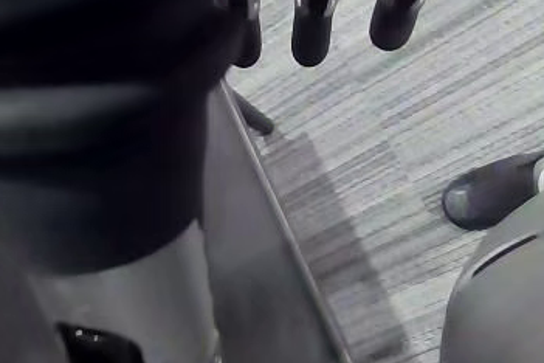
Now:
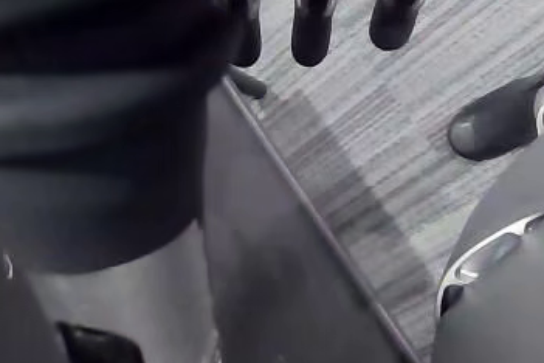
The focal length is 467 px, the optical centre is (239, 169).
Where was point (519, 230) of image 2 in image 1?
hidden
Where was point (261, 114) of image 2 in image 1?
[264, 150]
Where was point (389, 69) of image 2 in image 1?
[394, 127]
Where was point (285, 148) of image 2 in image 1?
[282, 186]
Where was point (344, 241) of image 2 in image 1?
[325, 289]
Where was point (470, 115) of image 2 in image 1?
[466, 184]
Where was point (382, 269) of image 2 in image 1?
[358, 323]
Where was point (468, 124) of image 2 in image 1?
[463, 192]
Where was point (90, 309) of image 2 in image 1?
on the gripper
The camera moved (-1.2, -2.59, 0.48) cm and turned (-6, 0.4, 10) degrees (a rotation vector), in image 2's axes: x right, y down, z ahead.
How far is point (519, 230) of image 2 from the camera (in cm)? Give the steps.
Same point in image 1: hidden, so can't triangulate
Depth by eye ≈ 13.8 cm
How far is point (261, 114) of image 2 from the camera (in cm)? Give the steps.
Same point in image 1: (264, 150)
Lens distortion: small
Without the rotation = (264, 150) rotated by (6, -0.4, -10) degrees = (253, 97)
Disparity in y = 97 - 114 = -17 px
Pixels from centre = 97 - 169 = -72 px
Depth = (focal length · move down - pixels from centre · move ahead) / disparity = (467 · (-2.59) - (-72) · 0.48) / (-17) = (-1209.53 - (-34.56)) / (-17) = -1174.97 / (-17) = 69.1 cm
